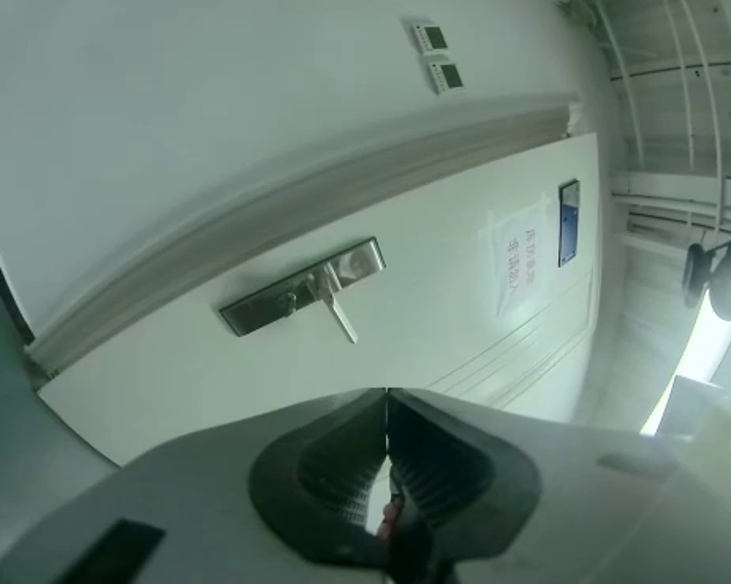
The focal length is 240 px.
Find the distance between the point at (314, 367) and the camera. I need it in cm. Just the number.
65.1
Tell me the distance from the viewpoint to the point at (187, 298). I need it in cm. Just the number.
49.9
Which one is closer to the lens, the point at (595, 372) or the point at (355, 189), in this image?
point at (355, 189)
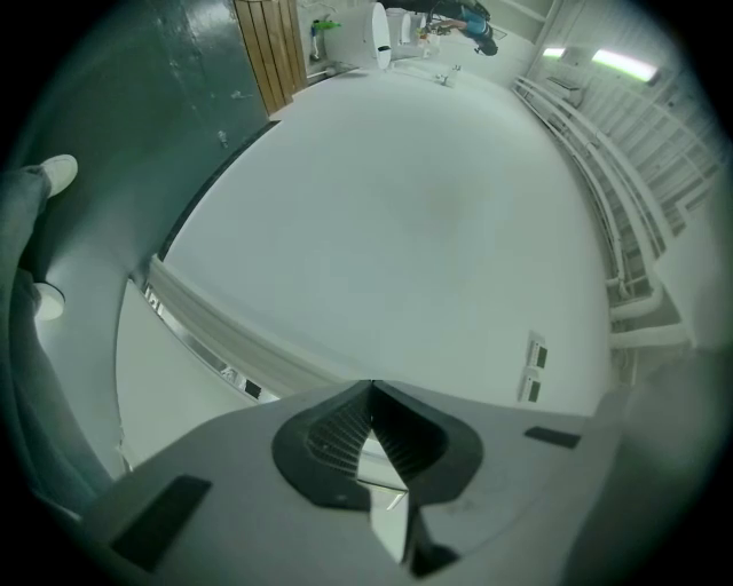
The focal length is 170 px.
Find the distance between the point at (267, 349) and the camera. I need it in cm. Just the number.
44.4
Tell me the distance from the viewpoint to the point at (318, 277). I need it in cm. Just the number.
52.0
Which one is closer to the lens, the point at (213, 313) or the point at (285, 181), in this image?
point at (213, 313)
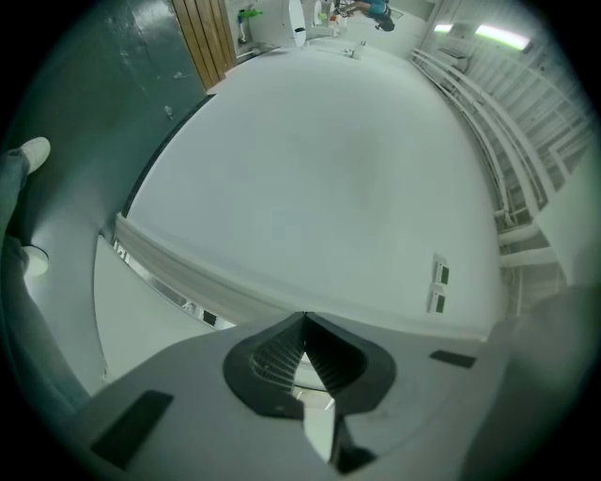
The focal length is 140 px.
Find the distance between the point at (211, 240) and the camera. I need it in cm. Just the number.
48.4
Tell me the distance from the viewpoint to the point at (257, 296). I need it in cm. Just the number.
44.2
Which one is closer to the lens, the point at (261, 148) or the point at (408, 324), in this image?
point at (408, 324)
